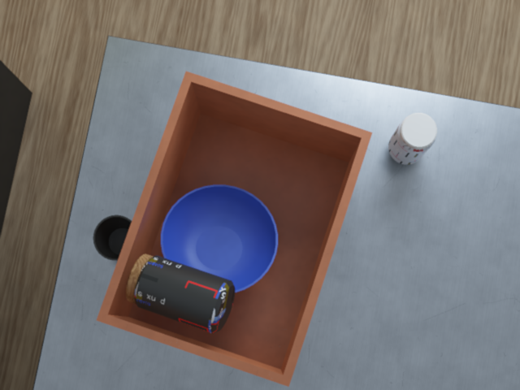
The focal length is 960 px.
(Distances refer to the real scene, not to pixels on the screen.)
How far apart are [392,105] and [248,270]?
1.308ft

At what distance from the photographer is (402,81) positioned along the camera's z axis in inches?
94.08

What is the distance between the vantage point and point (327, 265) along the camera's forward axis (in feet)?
4.69

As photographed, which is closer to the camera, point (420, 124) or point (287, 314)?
point (420, 124)

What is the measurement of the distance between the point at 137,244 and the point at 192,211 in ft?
0.47

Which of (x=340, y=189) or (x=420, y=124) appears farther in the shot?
(x=340, y=189)

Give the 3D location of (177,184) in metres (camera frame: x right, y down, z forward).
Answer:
(-0.143, -0.019, 1.668)

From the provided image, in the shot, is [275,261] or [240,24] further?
[240,24]

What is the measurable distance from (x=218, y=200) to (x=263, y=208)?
0.264 feet

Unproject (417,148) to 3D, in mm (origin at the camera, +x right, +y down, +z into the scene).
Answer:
(251, -74, 1534)

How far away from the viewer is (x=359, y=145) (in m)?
1.46

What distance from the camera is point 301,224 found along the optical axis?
1657 mm

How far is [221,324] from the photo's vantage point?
4.760 ft

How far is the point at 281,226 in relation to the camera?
1657 millimetres

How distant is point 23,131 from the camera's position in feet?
7.77

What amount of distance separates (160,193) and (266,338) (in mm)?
312

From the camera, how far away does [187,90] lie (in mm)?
1469
